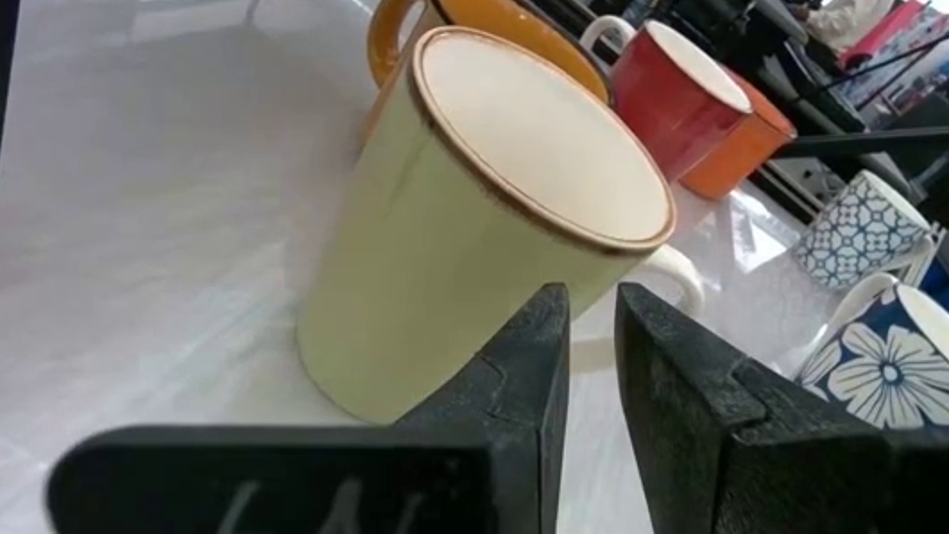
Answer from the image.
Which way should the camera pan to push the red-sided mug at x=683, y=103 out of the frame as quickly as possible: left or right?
left
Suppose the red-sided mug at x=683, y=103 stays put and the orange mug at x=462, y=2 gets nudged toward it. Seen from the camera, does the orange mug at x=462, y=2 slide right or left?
right
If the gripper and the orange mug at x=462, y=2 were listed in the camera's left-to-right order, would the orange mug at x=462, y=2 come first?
yes
